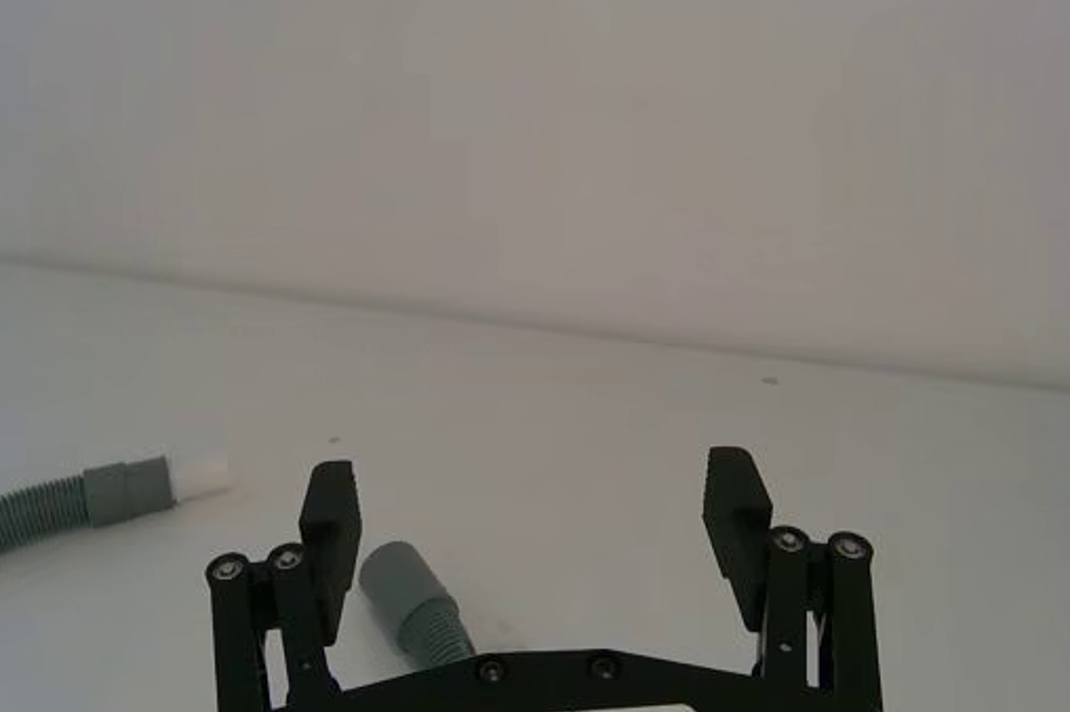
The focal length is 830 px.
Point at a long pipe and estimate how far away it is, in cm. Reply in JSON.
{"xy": [415, 601], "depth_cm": 31.7}
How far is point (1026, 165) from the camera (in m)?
0.49
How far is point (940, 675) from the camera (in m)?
0.33
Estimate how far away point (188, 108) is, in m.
0.58
